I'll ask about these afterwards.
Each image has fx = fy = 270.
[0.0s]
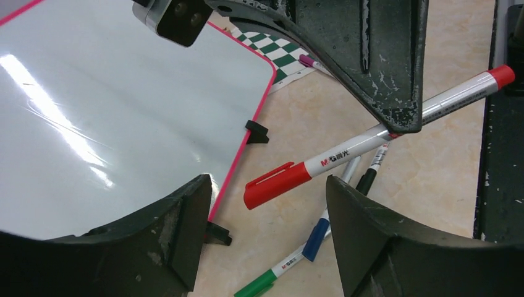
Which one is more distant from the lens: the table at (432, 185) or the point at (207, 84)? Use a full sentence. Of the table at (432, 185) and the point at (207, 84), the more distant from the viewpoint is the point at (207, 84).
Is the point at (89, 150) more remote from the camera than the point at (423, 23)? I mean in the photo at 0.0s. Yes
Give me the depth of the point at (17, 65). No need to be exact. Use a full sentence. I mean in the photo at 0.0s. Judging by eye, the point at (17, 65) is 271mm from the camera.
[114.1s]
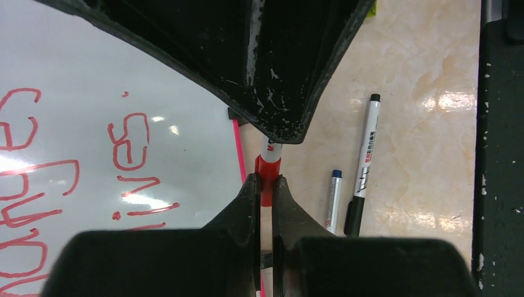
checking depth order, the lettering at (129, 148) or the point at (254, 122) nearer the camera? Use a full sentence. Between the lettering at (129, 148) and the point at (254, 122), the one that comes first in depth is the point at (254, 122).
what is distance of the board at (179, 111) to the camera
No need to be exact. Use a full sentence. In this image, the depth of the board at (179, 111) is roughly 267mm.
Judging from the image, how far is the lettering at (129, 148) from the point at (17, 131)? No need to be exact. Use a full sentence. As the crow flies, the lettering at (129, 148) to the point at (17, 131) is 81mm.
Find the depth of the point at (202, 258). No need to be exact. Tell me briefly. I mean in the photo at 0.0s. The point at (202, 258) is at a depth of 291mm.
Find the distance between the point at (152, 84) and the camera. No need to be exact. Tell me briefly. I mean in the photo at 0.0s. The point at (152, 84) is at a depth of 331mm.
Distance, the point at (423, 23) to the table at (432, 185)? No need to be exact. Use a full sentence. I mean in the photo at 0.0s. The table at (432, 185) lies at a distance from the point at (423, 23) of about 204mm.
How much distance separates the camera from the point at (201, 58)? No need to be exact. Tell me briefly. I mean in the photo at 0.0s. The point at (201, 58) sits 385mm from the camera.
